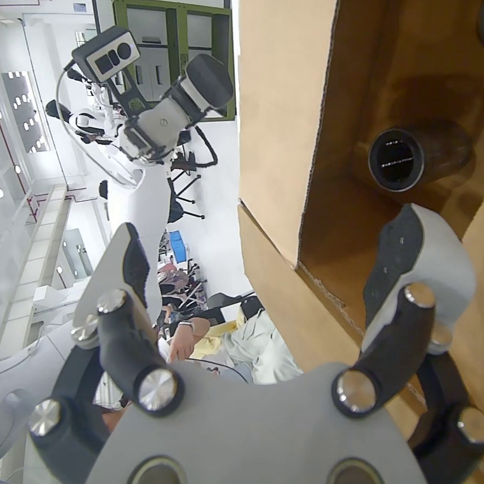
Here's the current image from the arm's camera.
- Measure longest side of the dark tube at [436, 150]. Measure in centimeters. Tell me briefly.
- Tip to tip, the dark tube at [436, 150] measures about 8.4 cm.
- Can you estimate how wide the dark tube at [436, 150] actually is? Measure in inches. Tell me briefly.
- From the image, the width of the dark tube at [436, 150] is estimated at 1.9 in.
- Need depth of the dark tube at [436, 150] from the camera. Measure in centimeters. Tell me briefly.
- The dark tube at [436, 150] has a depth from the camera of 18.6 cm.
